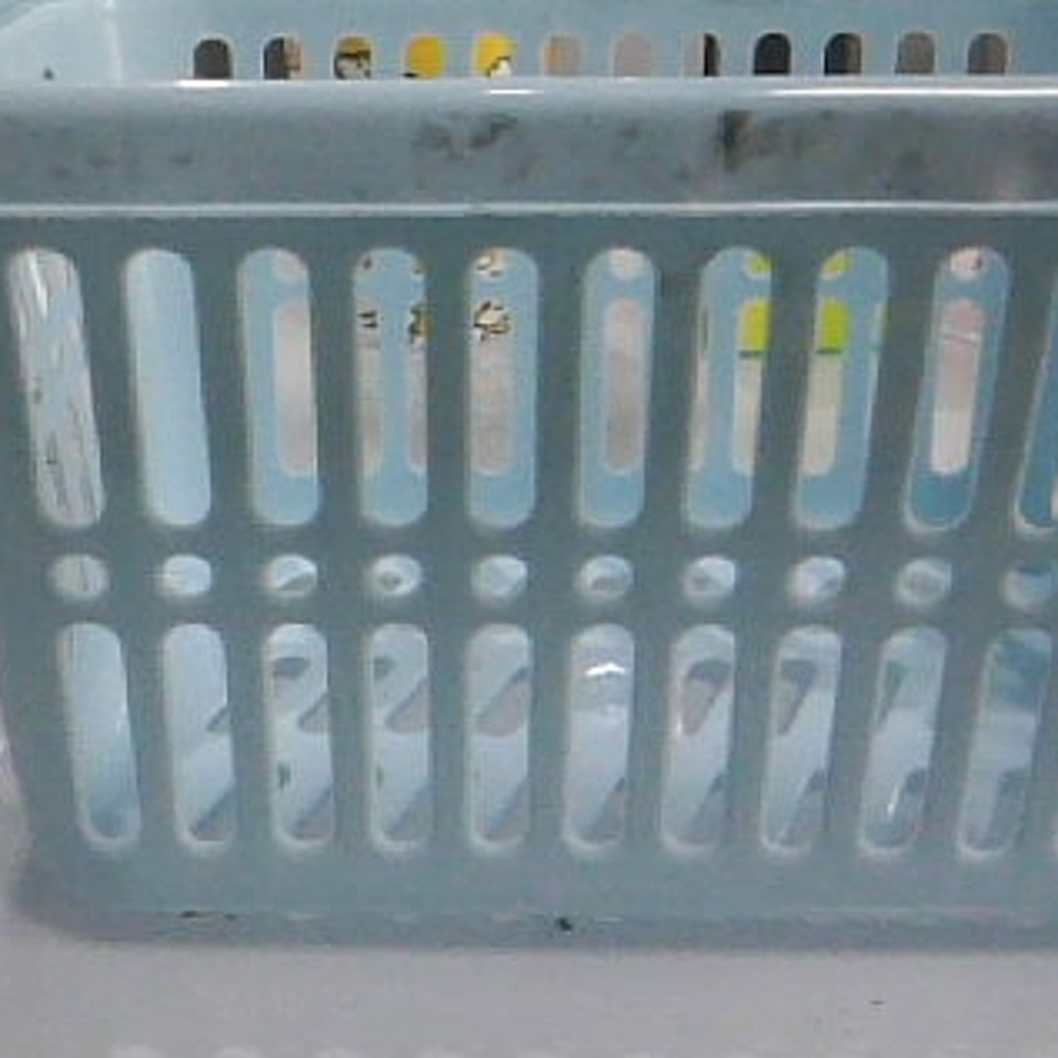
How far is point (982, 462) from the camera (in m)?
0.28
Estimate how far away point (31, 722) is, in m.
0.32
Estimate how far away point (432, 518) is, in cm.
29.2
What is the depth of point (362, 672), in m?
0.31
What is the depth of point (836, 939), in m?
0.34
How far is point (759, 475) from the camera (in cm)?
28.5
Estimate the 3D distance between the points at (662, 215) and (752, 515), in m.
0.06
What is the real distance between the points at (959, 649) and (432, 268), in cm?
12.1
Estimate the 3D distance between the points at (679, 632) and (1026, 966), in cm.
10.9
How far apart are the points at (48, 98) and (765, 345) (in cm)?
12.1
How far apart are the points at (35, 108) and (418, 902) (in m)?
0.19
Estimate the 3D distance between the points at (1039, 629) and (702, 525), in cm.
6.7
